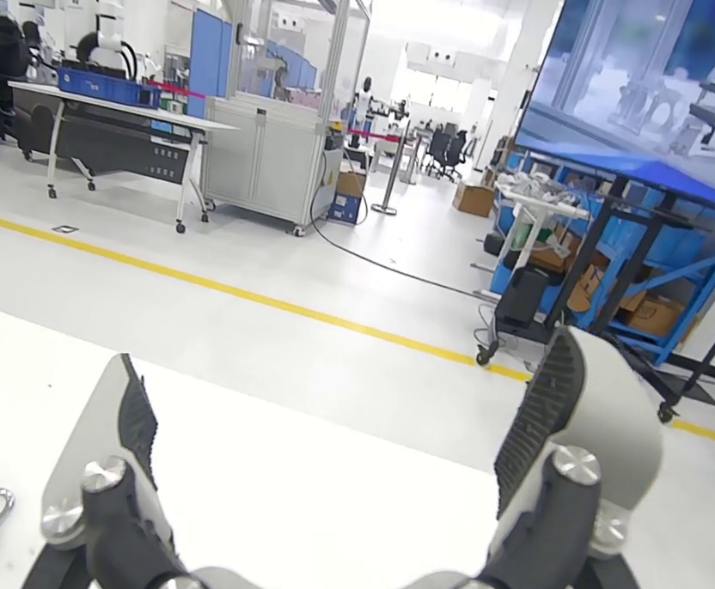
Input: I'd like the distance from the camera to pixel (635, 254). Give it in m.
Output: 2.277 m
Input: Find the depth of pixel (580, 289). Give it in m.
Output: 2.837 m
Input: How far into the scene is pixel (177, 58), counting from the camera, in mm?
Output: 6265 mm
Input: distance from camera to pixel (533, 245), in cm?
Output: 311.9 cm
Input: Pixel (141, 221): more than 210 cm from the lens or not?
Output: yes
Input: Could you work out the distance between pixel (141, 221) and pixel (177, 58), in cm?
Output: 468.8 cm
